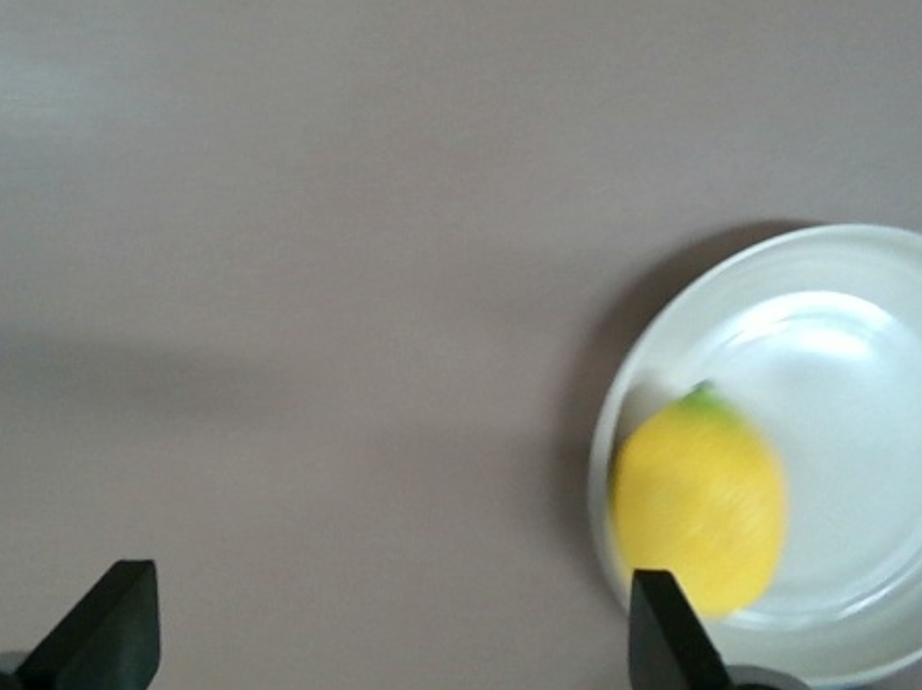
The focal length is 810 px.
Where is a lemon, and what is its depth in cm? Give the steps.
Location: (699, 498)
Opposite edges: (629, 437), (771, 579)
Size in pixels = sqrt((771 - 629)^2 + (579 - 437)^2) = 201 px
Real size: about 7.8 cm
Depth = focal length * real size / size in pixels = 810 * 7.8 / 201 = 31.4 cm
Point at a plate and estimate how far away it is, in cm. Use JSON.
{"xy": [896, 419], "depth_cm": 35.7}
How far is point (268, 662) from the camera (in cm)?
35.6
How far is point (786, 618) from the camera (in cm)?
34.8
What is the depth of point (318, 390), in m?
0.34
